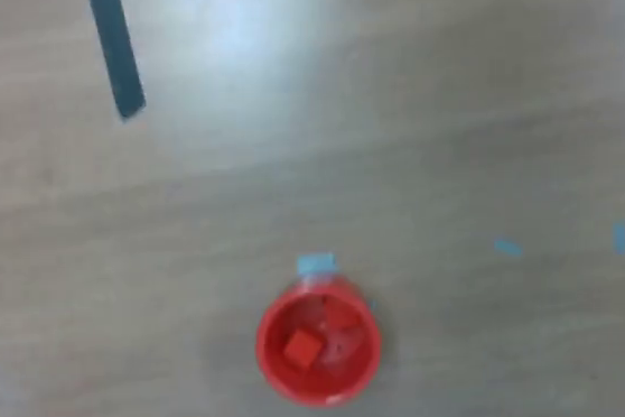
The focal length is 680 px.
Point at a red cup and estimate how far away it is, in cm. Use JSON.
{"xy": [317, 335], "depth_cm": 58.5}
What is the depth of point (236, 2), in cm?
53.1
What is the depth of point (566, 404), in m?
0.61
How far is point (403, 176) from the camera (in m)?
0.56
